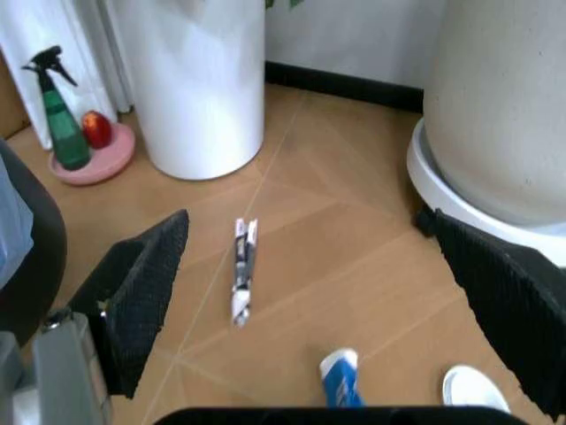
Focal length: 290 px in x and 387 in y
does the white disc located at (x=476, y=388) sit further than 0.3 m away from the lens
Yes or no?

Yes

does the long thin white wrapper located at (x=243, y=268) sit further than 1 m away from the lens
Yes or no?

No

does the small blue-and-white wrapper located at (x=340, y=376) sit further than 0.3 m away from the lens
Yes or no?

Yes

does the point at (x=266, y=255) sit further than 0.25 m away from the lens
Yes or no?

Yes

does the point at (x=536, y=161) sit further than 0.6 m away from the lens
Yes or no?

No

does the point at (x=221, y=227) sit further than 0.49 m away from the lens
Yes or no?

Yes

